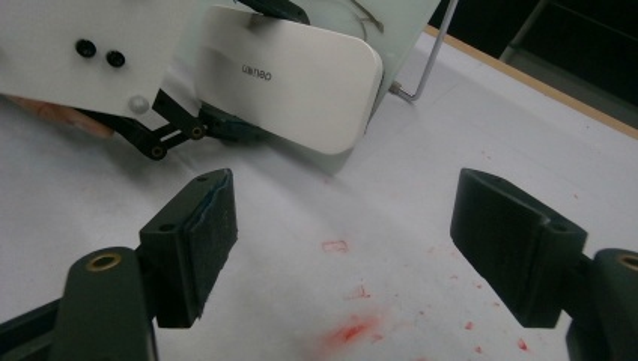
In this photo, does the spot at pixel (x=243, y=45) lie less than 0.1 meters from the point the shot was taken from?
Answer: No
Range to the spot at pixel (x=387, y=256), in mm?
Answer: Approximately 179 millimeters
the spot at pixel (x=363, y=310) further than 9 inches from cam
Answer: No
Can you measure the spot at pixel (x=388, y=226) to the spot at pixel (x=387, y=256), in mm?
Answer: Approximately 21 millimeters
